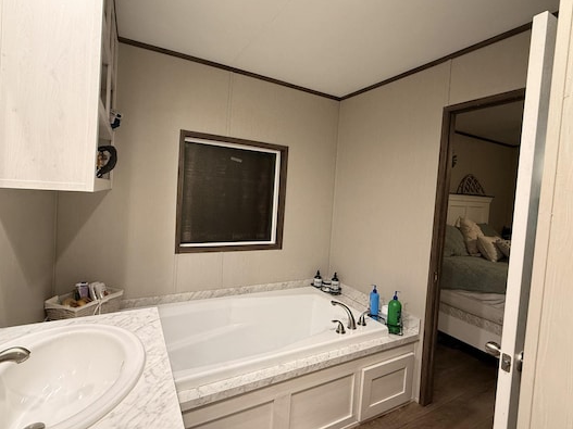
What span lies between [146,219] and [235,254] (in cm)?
78

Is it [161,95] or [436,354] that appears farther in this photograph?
[436,354]

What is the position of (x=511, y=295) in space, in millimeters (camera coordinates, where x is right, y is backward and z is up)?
(644, -858, -232)

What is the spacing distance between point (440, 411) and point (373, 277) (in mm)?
1009

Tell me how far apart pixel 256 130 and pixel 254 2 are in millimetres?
1060

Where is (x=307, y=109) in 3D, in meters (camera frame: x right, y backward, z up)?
(0.19, -2.74, 1.02)

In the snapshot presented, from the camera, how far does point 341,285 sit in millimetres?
2819

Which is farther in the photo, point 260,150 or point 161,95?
point 260,150

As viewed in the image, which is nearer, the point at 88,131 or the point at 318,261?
the point at 88,131

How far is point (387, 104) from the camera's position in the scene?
2.44 m

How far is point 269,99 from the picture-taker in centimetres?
252

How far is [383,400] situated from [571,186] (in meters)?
1.97

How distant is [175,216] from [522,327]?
2.10 m

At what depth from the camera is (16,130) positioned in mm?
986

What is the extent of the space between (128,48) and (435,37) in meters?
2.06

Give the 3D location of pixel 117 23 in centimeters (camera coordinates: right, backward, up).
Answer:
(-108, -175, 122)

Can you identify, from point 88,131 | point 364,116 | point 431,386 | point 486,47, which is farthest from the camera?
point 364,116

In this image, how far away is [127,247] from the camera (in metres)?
2.09

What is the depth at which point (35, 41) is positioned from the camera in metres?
0.97

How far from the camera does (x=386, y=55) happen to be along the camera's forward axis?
2.05 m

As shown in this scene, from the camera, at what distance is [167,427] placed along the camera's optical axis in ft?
2.33

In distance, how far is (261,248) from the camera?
263 cm

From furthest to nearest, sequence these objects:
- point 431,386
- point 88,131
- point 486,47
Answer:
1. point 431,386
2. point 486,47
3. point 88,131
